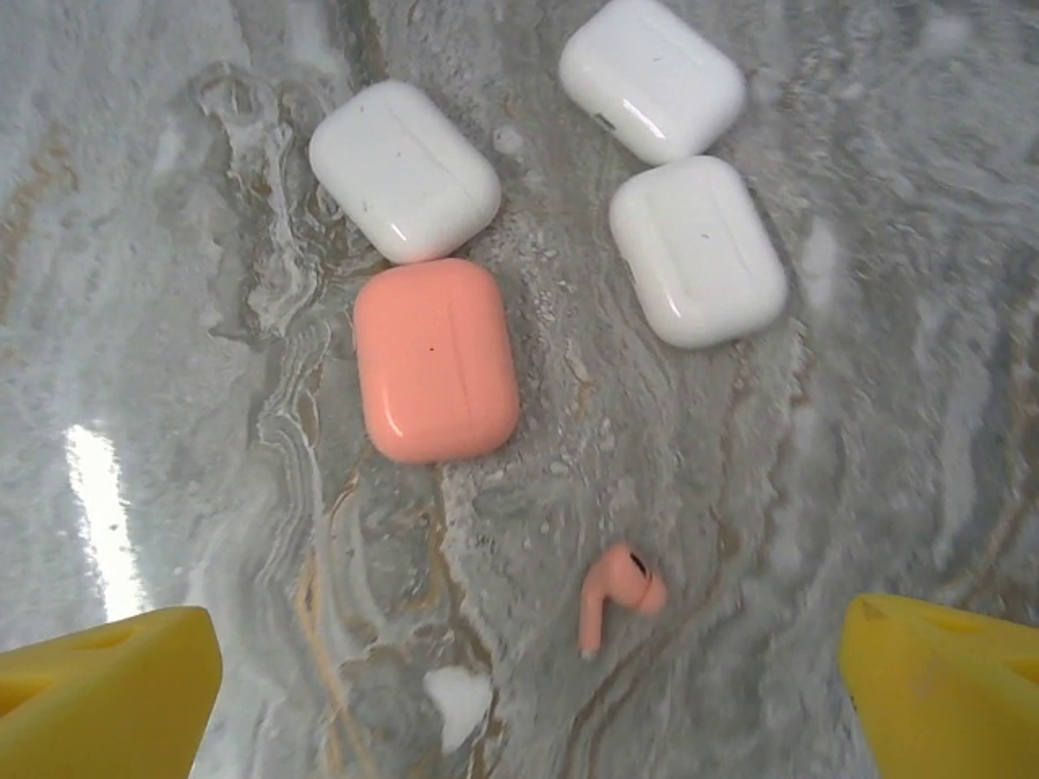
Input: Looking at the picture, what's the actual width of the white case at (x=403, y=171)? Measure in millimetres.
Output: Around 57 mm
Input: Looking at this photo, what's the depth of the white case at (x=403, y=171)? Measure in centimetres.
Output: Around 19.2 cm
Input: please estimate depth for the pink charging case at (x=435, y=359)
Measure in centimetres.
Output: Around 18.0 cm
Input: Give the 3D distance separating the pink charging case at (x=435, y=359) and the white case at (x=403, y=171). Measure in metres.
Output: Around 0.060 m
